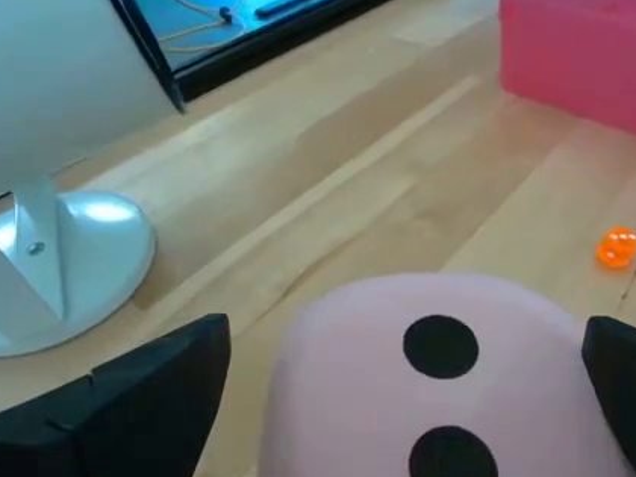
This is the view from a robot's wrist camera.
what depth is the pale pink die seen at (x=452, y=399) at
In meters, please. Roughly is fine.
Its depth is about 0.09m.

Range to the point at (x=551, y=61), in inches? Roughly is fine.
The depth is 11in.

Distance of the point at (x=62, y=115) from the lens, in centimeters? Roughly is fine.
About 16cm from the camera.

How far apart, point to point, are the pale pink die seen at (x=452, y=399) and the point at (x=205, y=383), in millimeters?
Estimated: 48mm.

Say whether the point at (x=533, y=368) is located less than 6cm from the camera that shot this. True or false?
false

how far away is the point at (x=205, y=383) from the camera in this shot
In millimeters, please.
94mm.

